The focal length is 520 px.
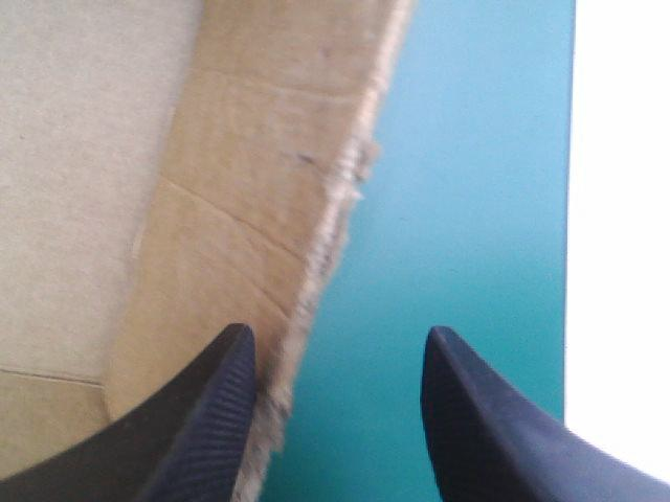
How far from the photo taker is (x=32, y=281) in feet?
0.649

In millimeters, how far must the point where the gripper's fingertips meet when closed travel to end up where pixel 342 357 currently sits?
110

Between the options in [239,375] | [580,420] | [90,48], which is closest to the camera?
[239,375]

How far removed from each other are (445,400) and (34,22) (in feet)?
0.611

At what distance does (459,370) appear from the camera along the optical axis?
9.6 cm

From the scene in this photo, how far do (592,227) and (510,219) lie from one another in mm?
47

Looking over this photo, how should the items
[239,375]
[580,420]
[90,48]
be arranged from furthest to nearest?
[580,420] > [90,48] > [239,375]

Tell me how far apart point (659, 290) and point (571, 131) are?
0.096m

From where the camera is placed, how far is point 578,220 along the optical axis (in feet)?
0.822

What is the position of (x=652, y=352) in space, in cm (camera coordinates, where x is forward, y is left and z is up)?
(26.9, -16.4, -6.5)

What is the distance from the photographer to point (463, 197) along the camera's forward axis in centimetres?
23.1

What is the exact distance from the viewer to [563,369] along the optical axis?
10.04 inches

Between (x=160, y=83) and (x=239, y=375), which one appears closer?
(x=239, y=375)

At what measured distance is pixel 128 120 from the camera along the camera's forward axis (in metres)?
0.196

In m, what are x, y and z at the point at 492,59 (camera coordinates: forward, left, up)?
(0.223, -0.068, 0.072)

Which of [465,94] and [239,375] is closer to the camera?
[239,375]

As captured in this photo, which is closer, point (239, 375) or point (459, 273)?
point (239, 375)

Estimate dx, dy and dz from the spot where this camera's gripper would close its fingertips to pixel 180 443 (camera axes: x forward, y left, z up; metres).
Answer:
(-0.050, 0.023, 0.002)

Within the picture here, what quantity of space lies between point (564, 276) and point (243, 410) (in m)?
0.191

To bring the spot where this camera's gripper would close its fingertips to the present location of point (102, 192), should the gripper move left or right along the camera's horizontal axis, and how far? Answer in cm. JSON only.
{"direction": "left", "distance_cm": 8.9}

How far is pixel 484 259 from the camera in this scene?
9.37 inches

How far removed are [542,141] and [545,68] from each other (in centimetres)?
3.2

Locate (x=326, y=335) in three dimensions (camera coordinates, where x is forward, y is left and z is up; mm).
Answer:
(227, 3, -48)

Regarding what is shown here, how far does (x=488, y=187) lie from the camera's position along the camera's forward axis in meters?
0.233

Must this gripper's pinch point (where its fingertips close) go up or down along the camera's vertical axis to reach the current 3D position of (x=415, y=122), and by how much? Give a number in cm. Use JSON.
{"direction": "up", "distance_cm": 7.7}

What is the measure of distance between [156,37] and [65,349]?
12.5cm

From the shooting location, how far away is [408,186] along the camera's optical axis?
0.226 meters
